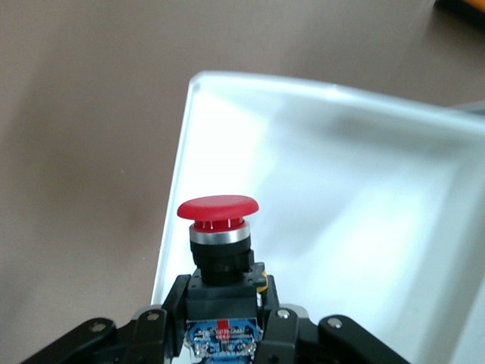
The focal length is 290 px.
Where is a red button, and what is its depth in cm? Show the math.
Location: (216, 214)
Edges: (183, 217), (257, 209)
Size in pixels = sqrt((257 - 183)^2 + (217 - 209)^2) = 74 px
Actual size ≈ 3.6 cm
Distance = focal length * actual size / size in pixels = 290 * 3.6 / 74 = 14.1 cm
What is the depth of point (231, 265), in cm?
13.6
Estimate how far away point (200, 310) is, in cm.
13.2
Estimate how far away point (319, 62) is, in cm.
32.6
